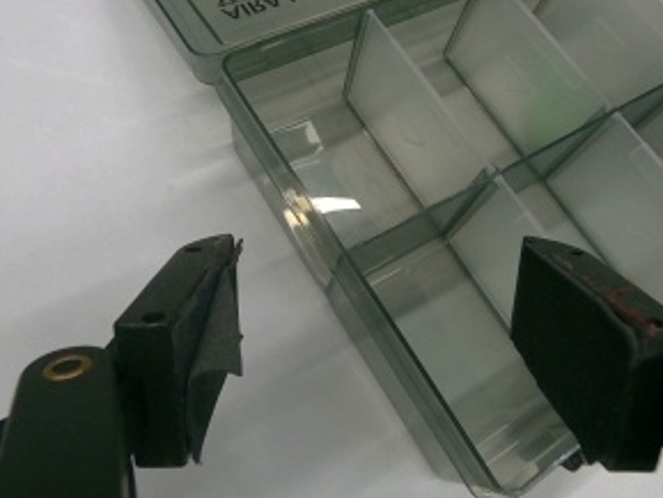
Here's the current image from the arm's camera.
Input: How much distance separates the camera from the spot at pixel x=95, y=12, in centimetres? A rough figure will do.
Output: 19 centimetres.
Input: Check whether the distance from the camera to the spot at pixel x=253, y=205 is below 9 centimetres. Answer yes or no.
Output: No.
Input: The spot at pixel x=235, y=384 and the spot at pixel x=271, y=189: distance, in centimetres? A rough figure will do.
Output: 6 centimetres.
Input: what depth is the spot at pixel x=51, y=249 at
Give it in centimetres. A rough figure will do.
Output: 15 centimetres.
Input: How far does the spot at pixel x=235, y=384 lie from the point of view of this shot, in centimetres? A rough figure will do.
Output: 14 centimetres.
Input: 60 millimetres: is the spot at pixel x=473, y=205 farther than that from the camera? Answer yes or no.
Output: Yes.
